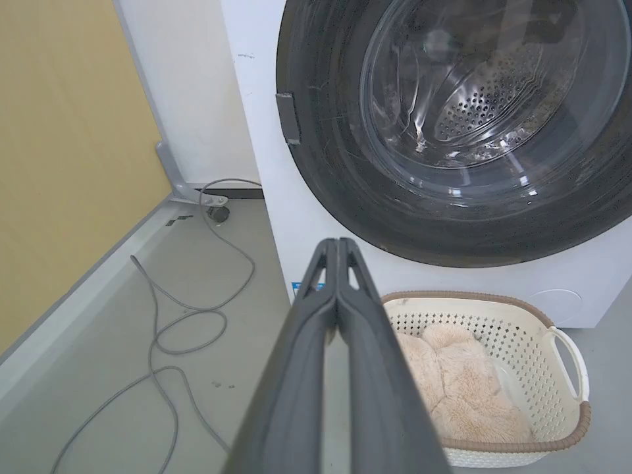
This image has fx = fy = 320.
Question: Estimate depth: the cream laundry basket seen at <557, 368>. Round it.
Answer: 44 cm.

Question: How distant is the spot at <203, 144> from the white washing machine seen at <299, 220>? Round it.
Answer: 73 cm.

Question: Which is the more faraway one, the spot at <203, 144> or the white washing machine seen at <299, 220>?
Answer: The spot at <203, 144>.

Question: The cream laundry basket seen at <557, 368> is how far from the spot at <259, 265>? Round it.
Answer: 70 cm.

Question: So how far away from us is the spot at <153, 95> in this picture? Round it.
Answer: 101 cm.

